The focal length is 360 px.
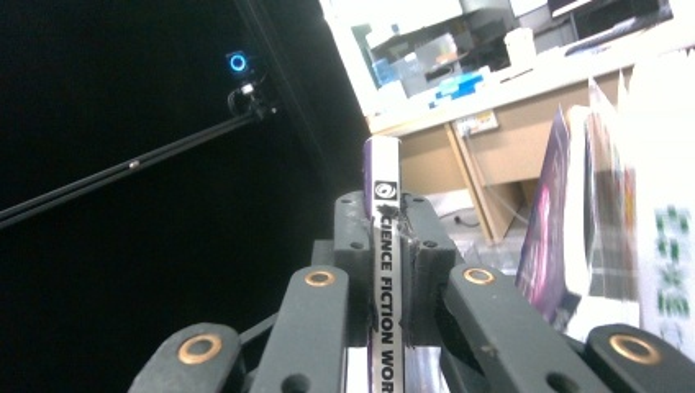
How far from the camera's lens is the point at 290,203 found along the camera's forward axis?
60.70 inches

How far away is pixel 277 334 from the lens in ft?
0.178

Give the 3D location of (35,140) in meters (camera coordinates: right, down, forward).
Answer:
(-0.862, -0.160, 0.979)

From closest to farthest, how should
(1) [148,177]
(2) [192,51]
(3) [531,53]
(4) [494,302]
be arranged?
1. (4) [494,302]
2. (1) [148,177]
3. (2) [192,51]
4. (3) [531,53]

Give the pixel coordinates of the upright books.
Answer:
[623, 221]

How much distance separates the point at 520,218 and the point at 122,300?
1.794m

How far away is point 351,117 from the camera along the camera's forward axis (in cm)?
148.3

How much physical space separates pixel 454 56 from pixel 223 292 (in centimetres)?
460.8

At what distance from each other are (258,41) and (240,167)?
50.4 centimetres

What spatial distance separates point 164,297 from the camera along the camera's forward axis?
1.167m

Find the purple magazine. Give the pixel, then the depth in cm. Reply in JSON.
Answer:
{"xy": [382, 271], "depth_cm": 8.6}

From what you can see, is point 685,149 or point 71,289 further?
point 71,289

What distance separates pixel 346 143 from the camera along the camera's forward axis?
152.7cm

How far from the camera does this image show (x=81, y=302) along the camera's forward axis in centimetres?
101.2

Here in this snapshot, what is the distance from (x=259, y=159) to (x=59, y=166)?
0.645 m

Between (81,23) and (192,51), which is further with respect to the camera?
(192,51)

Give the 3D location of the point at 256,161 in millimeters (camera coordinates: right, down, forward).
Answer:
(-364, -146, 1438)

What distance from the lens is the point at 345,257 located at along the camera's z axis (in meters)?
0.078

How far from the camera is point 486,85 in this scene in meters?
1.588
